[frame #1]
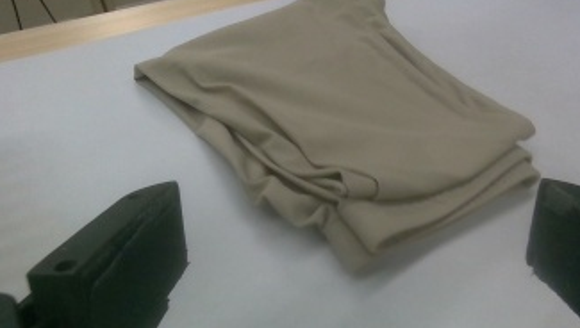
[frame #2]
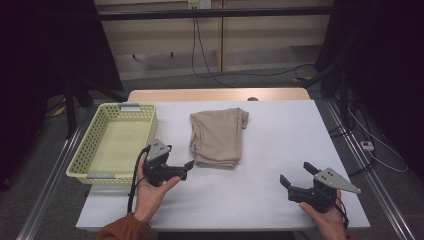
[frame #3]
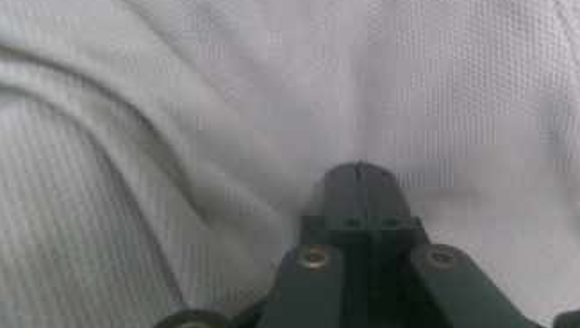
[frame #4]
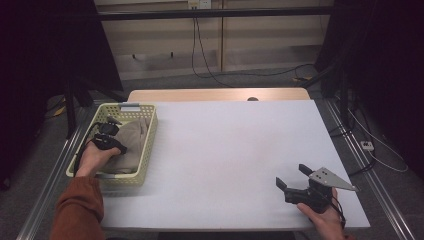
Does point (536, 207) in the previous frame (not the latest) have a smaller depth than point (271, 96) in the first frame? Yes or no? Yes.
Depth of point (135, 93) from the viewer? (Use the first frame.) 285 mm.
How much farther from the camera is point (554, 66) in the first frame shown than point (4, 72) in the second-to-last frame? 231 mm.
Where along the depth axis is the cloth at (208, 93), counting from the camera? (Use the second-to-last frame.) 115 mm.
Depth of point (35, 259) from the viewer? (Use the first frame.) 189 mm.
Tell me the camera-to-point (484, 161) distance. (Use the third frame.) 113 mm.
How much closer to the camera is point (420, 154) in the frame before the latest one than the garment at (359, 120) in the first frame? 136 mm.
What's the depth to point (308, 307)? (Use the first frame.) 170 mm.
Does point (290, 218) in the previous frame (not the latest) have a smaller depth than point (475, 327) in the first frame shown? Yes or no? Yes.
